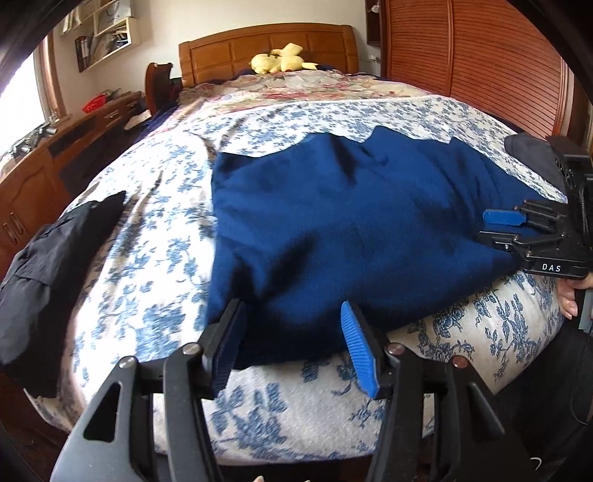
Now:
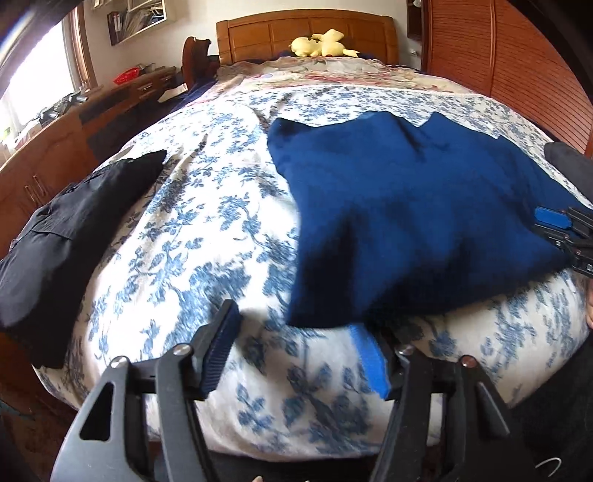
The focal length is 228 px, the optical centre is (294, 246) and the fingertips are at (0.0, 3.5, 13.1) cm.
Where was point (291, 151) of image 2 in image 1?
[230, 188]
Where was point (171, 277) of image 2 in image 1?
[129, 317]
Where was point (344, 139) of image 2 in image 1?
[283, 168]
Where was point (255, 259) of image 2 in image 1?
[190, 300]
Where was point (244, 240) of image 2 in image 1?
[183, 282]
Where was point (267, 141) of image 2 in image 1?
[211, 178]
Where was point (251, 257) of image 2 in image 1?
[187, 298]
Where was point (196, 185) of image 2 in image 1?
[150, 228]
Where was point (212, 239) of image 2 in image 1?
[159, 282]
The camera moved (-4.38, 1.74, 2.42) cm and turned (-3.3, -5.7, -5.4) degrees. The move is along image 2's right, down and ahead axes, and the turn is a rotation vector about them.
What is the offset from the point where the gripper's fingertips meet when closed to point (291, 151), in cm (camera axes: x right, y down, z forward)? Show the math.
In image 1: (230, 188)
Lens distortion: too large to triangulate
Depth by eye ≈ 23.5 cm
Right of the camera ≈ -0.3 cm
Down from the camera ≈ -10.4 cm
From the fingertips = (right, down, depth) − fingertips = (-0.3, -10.4, 23.5) − (0.0, 3.5, 13.1) = (-0.3, -13.9, 10.4) cm
Would closing now pinch that exact spot? no
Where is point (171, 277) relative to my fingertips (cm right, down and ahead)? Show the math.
In image 1: (129, 317)
Lens distortion: too large to triangulate
Depth by eye ≈ 14.2 cm
Right of the camera ≈ -8.6 cm
Down from the camera ≈ 2.2 cm
From the fingertips = (right, down, depth) − fingertips = (-8.6, 2.2, 14.2) − (0.0, 3.5, 13.1) = (-8.6, -1.3, 1.1) cm
Would closing now pinch that exact spot? no
